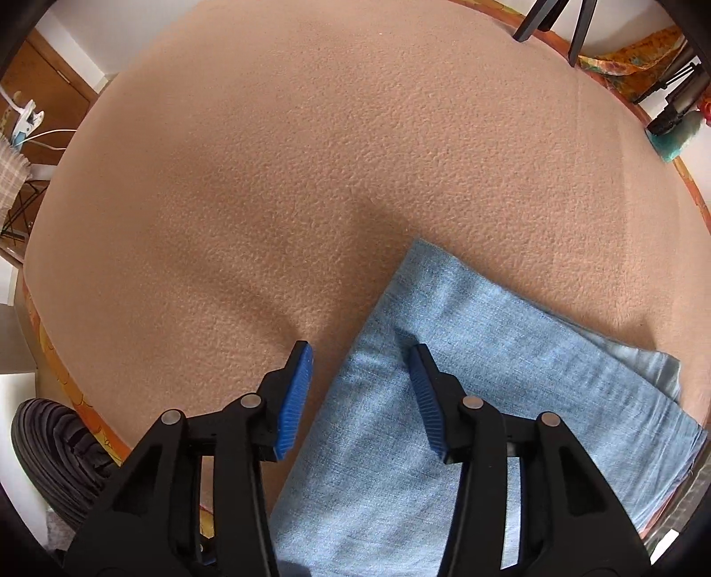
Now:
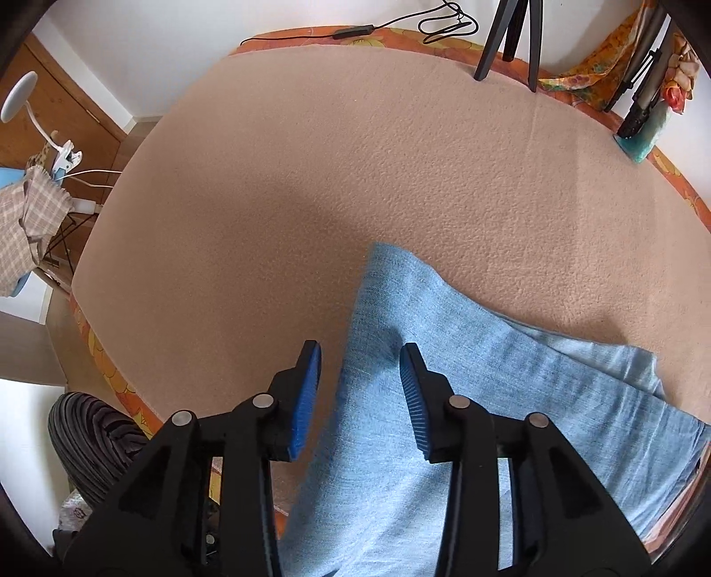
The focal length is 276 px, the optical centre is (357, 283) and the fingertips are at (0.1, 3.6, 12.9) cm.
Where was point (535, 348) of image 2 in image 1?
[598, 356]
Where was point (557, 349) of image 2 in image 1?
[616, 356]
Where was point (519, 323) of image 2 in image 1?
[579, 326]
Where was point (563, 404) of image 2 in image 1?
[611, 415]
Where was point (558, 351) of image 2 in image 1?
[617, 359]
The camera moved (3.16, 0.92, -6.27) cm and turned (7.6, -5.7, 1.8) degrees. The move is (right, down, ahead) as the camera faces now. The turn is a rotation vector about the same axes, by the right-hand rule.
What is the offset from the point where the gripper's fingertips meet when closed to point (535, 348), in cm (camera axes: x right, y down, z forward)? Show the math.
In image 1: (598, 356)
Lens distortion: too large to triangulate
Depth ≈ 15.1 cm
Right of the camera ≈ 11.8 cm
Down from the camera ≈ 4.3 cm
From the fingertips = (right, down, depth) - fingertips = (11.8, 4.3, 15.1) - (0.1, 3.6, 12.9) = (11.7, 0.7, 2.2) cm
Between the fingers? no
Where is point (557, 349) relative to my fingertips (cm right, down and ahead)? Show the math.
In image 1: (616, 356)
Lens distortion: too large to triangulate
Depth ≈ 14.9 cm
Right of the camera ≈ 13.7 cm
Down from the camera ≈ 4.5 cm
From the fingertips = (right, down, depth) - fingertips = (13.7, 4.5, 14.9) - (0.1, 3.6, 12.9) = (13.6, 0.9, 2.0) cm
Between the fingers? no
